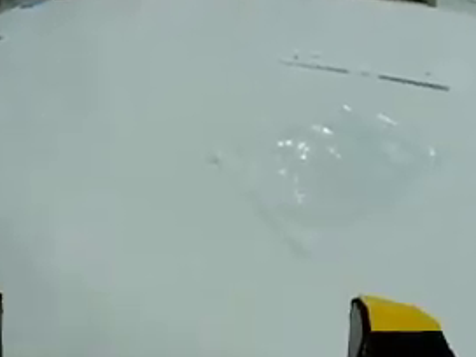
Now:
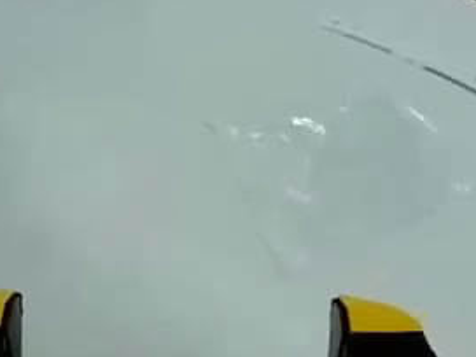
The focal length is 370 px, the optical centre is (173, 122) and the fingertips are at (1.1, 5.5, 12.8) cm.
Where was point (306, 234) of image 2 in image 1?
[311, 224]
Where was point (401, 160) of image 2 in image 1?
[375, 154]
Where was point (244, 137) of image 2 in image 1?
[241, 162]
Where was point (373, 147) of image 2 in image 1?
[350, 150]
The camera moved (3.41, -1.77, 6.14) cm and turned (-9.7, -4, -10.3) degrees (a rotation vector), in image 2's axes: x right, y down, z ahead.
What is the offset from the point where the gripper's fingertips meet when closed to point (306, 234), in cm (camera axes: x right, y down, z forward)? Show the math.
Same point in image 1: (311, 224)
Lens distortion: noticeable, but triangulation still works here
Without the rotation = (311, 224) rotated by (9.7, 4, 10.3) degrees = (320, 186)
Disparity in y = 186 - 234 = -48 px
Pixels from centre = 186 - 122 = 64 px
Depth = (focal length * move down - pixels from centre * move ahead) / disparity = (370 * (-1.77) - 64 * 6.14) / (-48) = (-654.9 - 392.96) / (-48) = -1047.86 / (-48) = 21.8 cm
Right of the camera ~ 8.5 cm
Down from the camera ~ 7.2 cm
From the fingertips = (right, down, depth) - fingertips = (8.5, 7.2, 21.8) - (1.1, 5.5, 12.8) = (7.4, 1.7, 9.0) cm
Is that point where the fingertips would close? no
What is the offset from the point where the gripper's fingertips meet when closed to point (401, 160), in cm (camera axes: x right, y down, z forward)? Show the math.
Same point in image 1: (375, 154)
Lens distortion: too large to triangulate
Depth by eye ~ 27.6 cm
Right of the camera ~ 19.8 cm
Down from the camera ~ 3.3 cm
From the fingertips = (right, down, depth) - fingertips = (19.8, 3.3, 27.6) - (1.1, 5.5, 12.8) = (18.7, -2.2, 14.8) cm
Is that point where the fingertips would close? no
